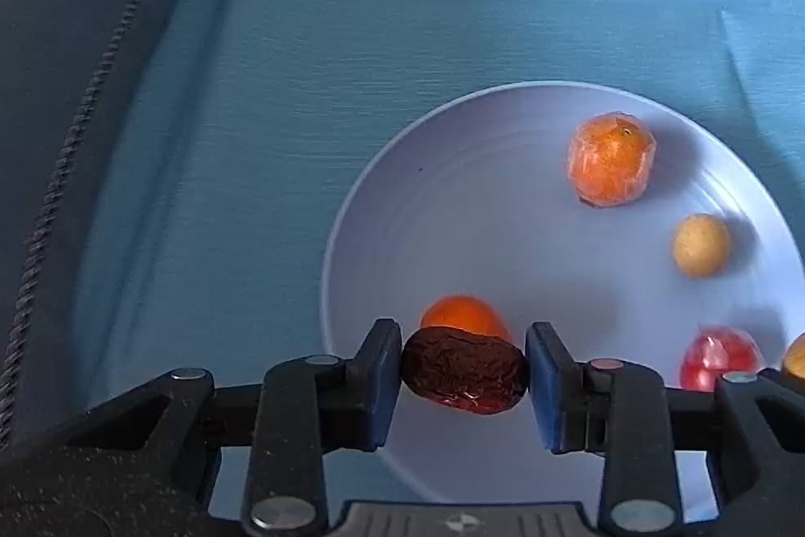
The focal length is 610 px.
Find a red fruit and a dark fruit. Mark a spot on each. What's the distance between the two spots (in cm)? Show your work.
Red fruit: pixel (719, 351), depth: about 20.5 cm
Dark fruit: pixel (450, 366), depth: about 13.1 cm
Difference in the image plane: about 9.8 cm
Depth difference = 20.5 - 13.1 = 7.4 cm
Distance = sqrt(difference in the image plane^2 + depth difference^2) = sqrt(9.8^2 + 7.4^2) = 12.3 cm
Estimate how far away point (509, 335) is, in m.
0.209
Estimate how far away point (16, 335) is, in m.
0.178
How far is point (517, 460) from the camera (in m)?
0.200
